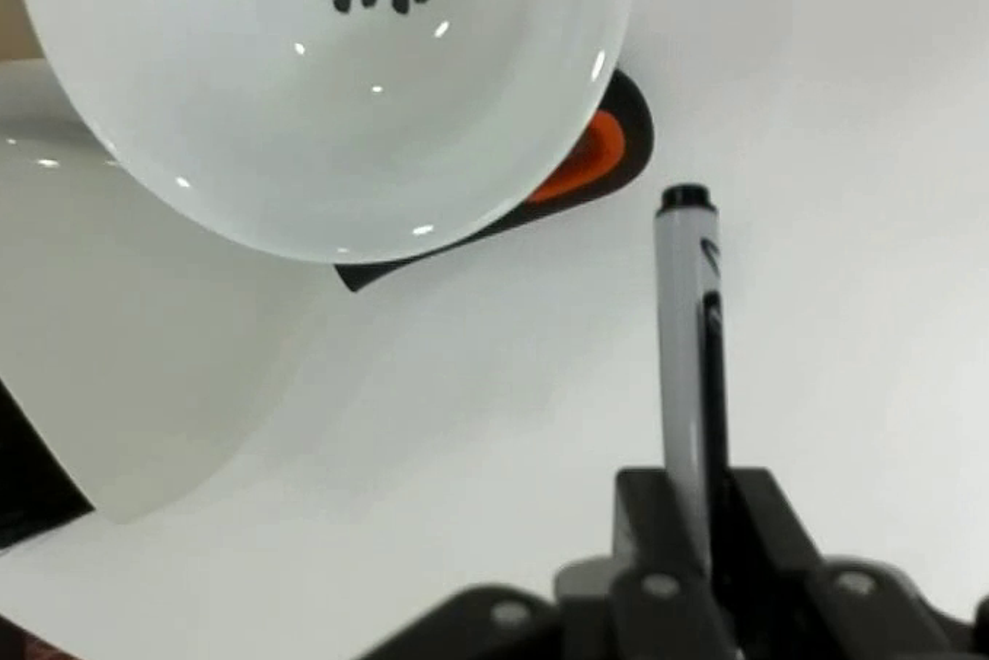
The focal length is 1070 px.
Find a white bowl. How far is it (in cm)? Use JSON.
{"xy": [344, 115], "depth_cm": 31.3}
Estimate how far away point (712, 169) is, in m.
0.329
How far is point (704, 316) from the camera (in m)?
0.165
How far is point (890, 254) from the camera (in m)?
0.340
